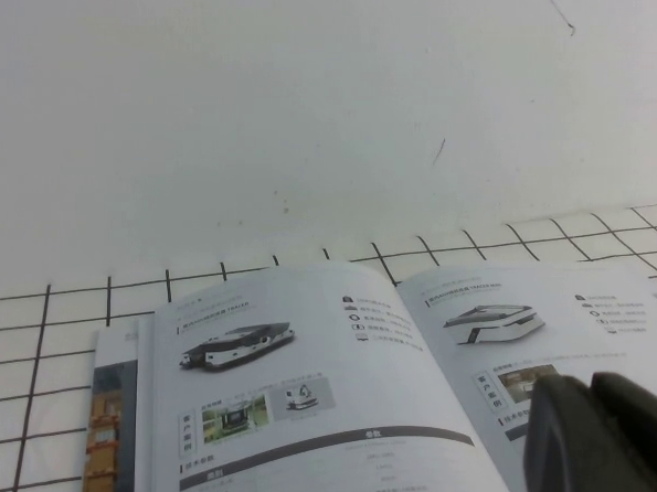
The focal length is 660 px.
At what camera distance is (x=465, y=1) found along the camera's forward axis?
574mm

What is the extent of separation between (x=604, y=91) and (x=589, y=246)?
154 millimetres

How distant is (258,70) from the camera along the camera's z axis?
55.1 cm

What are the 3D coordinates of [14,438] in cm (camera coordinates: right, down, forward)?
(-20.7, 12.7, 44.0)

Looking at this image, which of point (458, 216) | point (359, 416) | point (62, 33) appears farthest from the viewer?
point (458, 216)

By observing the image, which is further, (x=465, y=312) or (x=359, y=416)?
(x=465, y=312)

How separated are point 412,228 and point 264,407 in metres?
0.316

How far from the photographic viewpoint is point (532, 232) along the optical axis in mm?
695

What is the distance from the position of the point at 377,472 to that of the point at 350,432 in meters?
0.032

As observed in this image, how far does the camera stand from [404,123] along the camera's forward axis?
0.618m

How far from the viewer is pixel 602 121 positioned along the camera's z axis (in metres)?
0.685

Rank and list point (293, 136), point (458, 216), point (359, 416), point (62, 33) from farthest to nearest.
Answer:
1. point (458, 216)
2. point (293, 136)
3. point (62, 33)
4. point (359, 416)

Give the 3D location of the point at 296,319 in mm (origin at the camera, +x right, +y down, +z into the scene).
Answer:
(-24, 54, 488)

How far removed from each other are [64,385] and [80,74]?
0.234 m

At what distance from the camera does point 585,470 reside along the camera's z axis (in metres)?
0.081

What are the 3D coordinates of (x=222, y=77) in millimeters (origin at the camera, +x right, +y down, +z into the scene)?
(-86, -137, 545)

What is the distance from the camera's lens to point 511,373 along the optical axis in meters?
0.475

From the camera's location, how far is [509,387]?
18.28 inches

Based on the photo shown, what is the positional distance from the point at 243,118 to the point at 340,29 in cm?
10.9

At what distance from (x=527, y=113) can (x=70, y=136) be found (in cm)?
41.7

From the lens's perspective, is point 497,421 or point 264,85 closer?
point 497,421

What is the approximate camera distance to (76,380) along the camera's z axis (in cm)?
48.9

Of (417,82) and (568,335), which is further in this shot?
(417,82)
